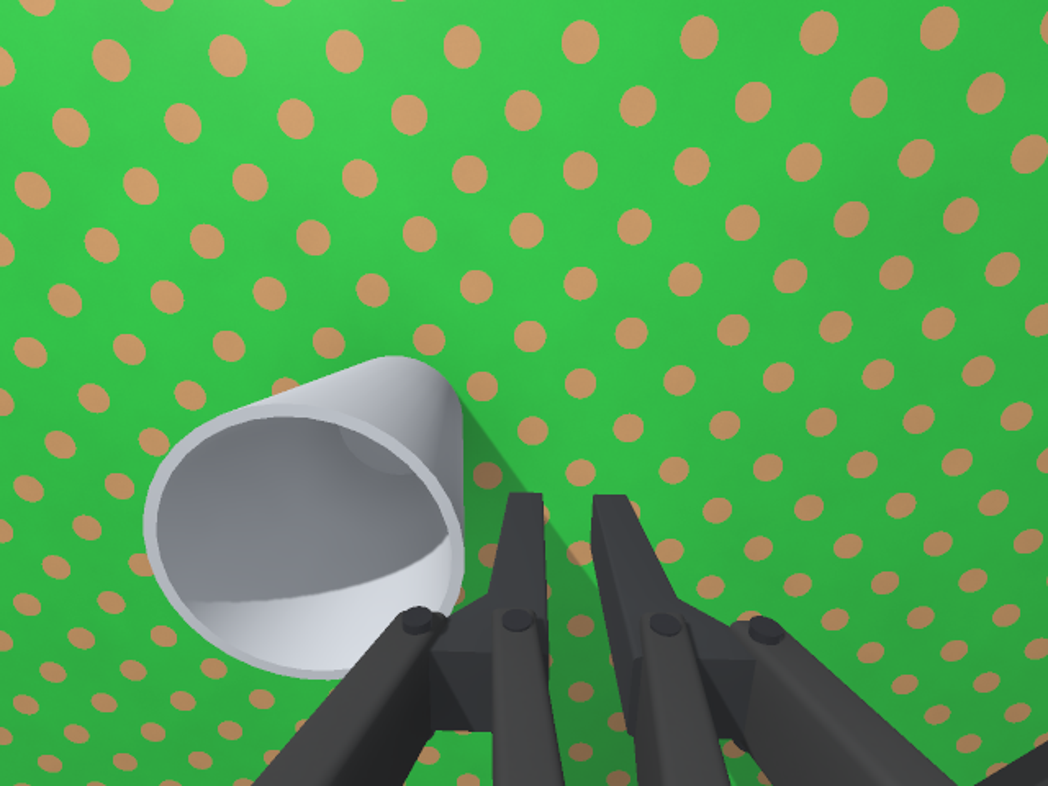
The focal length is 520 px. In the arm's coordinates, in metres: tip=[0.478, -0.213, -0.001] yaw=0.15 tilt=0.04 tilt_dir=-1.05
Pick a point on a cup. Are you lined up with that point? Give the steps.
Cup: pixel (315, 518)
Where the gripper would land: (550, 408)
Offset right in the image: about -0.081 m
Offset up in the image: about -0.026 m
Image right, in the arm's axes = (cos(yaw), sin(yaw)) = (cos(0.15), sin(0.15)) = (0.989, 0.149)
Image up, in the arm's axes = (-sin(yaw), cos(yaw)) = (-0.149, 0.989)
Move = offset right * image right + offset up * image up = -0.081 * (0.989, 0.149) + (-0.026) * (-0.149, 0.989) = (-0.076, -0.038) m
Target = tip + move = (0.478, -0.213) + (-0.076, -0.038) = (0.402, -0.251) m
Distance to move = sqrt((-0.076)^2 + (-0.038)^2) = 0.085 m
Lined up (within 0.02 m)? 0.085 >= 0.02, so no
